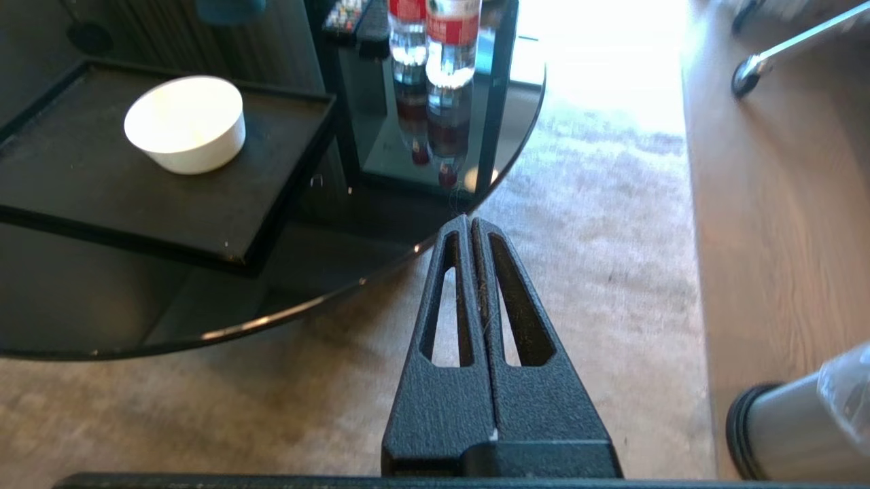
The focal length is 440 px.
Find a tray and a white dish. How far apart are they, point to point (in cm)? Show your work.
Tray: pixel (85, 191), depth ≈ 45.5 cm
White dish: pixel (185, 117), depth ≈ 50.2 cm
Offset in the image plane ≈ 12.0 cm
Depth offset = 50.2 − 45.5 = 4.7 cm
Straight-line distance = √(offset in the image plane² + depth offset²) = √(12.0² + 4.7²) = 12.9 cm
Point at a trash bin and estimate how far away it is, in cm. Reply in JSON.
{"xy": [798, 422], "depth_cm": 60.2}
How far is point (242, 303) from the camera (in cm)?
38.4
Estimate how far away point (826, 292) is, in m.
0.902
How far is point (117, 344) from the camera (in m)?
0.364
